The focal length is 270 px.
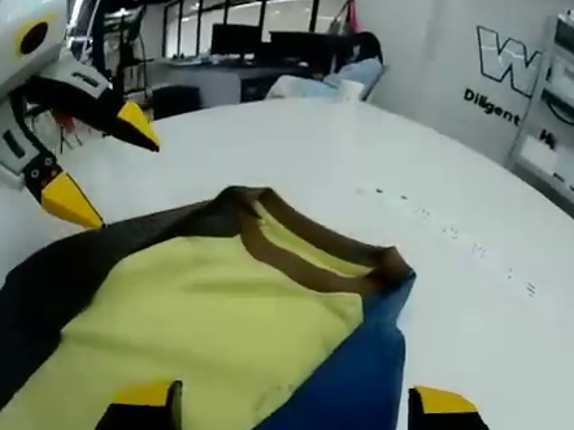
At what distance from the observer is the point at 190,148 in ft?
1.30

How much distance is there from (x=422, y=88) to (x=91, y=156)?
2504mm

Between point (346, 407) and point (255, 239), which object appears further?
point (255, 239)

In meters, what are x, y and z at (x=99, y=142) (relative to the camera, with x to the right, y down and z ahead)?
(-0.365, -0.160, 0.439)

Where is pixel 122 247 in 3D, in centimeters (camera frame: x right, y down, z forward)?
(-12.2, 2.0, 17.7)

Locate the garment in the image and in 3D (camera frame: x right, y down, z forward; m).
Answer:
(196, 308), at (-0.060, 0.060, 0.166)

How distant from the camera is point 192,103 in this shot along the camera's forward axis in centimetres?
226.7

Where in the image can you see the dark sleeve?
[14,313]

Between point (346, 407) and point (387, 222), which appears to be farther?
point (387, 222)

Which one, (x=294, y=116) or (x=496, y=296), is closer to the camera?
(x=496, y=296)

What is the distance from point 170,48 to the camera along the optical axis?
4.76 meters

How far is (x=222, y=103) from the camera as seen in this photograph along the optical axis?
209.7 cm

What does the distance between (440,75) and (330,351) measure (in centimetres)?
257.9

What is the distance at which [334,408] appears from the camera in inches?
4.30

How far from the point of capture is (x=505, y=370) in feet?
0.45

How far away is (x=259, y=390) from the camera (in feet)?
0.41

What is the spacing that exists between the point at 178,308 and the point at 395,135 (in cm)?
58.8

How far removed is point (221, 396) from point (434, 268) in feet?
0.69

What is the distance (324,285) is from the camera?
189 mm
